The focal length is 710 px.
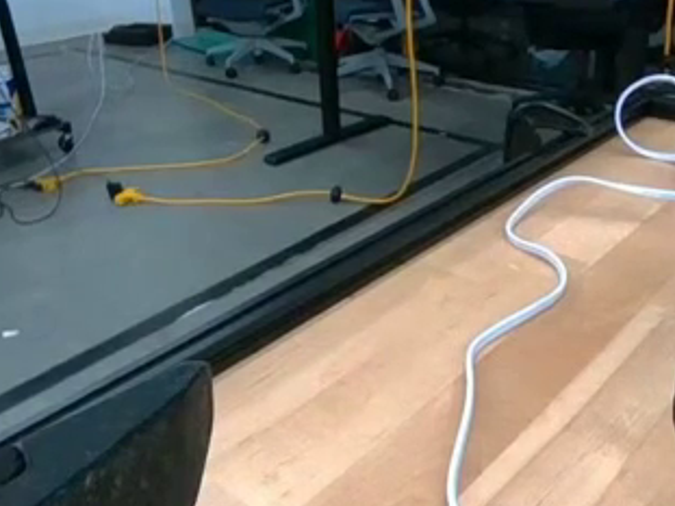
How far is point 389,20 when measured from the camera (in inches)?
142.12

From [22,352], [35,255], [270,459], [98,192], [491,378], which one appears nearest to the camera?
[270,459]

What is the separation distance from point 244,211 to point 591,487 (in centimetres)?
225.5

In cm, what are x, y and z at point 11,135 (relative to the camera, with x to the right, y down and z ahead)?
(-126.8, -45.5, 284.8)

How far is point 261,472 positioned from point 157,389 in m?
0.240

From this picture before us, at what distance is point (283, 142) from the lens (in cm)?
315.0

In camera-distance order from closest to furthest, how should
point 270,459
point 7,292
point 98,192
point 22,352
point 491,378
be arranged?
point 270,459 < point 491,378 < point 22,352 < point 7,292 < point 98,192

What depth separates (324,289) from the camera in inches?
17.26

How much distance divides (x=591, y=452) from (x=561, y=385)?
0.050 metres

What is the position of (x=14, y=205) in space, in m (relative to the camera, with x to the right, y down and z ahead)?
(-1.162, -0.169, 2.620)

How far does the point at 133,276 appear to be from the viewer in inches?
82.79

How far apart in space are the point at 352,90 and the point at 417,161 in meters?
0.955

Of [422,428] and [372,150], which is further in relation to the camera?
[372,150]

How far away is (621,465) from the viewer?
0.305m

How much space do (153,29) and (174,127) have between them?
5.758 ft

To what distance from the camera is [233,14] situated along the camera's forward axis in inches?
154.29

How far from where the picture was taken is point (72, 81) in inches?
162.56

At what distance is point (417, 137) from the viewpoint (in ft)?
10.407

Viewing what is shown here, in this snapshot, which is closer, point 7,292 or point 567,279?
point 567,279

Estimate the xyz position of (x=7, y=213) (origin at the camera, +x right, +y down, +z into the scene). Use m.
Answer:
(-1.150, -0.134, 2.542)

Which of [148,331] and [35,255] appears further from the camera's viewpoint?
[35,255]

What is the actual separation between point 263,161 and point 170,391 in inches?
113.62

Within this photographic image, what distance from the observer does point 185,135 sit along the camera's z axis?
324.6 cm
